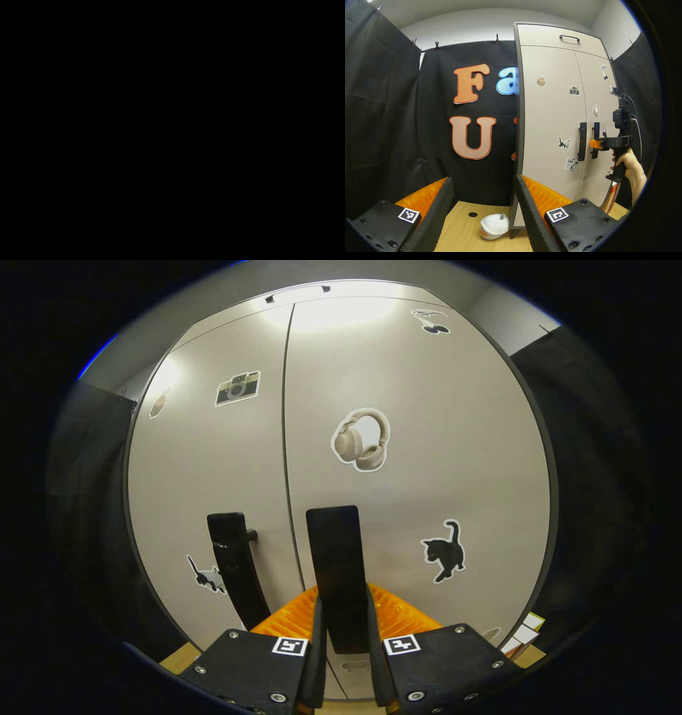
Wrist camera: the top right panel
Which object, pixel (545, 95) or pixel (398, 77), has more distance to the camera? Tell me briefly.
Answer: Pixel (398, 77), by depth.
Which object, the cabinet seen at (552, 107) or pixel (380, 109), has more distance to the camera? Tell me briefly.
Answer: Pixel (380, 109), by depth.
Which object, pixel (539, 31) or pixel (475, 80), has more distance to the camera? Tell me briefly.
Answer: Pixel (475, 80), by depth.
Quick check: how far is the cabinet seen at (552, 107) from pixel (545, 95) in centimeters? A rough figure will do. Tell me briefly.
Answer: roughly 5 centimeters
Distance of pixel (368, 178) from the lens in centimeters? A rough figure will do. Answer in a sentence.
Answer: Its depth is about 49 centimeters.
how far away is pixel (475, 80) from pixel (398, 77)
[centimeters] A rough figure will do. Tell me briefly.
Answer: 63 centimeters
